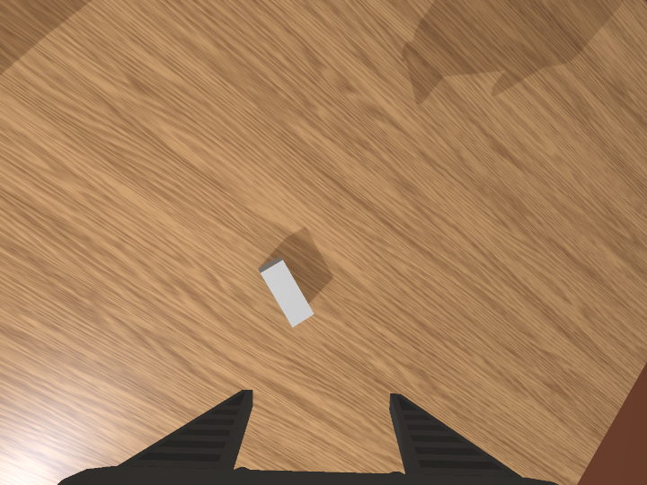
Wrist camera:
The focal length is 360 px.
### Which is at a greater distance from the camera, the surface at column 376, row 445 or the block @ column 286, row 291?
the surface at column 376, row 445

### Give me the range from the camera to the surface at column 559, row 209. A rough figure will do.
40 cm

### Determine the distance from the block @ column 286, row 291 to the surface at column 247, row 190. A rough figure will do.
10 cm

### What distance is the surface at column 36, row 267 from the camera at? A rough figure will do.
29 cm

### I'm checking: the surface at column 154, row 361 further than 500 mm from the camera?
nope

